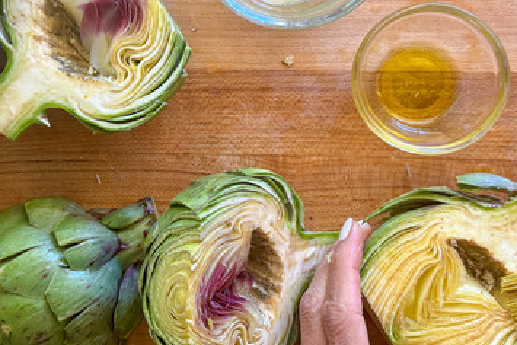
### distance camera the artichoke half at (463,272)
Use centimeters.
The depth is 47.1 cm.

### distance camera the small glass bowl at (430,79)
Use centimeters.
The depth is 50.8 cm.

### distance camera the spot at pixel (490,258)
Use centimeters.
The depth is 47.0 cm.

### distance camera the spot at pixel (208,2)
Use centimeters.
The depth is 51.0 cm.

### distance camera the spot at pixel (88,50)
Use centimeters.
The depth is 49.0 cm.

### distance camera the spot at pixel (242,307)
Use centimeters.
The depth is 47.9 cm.

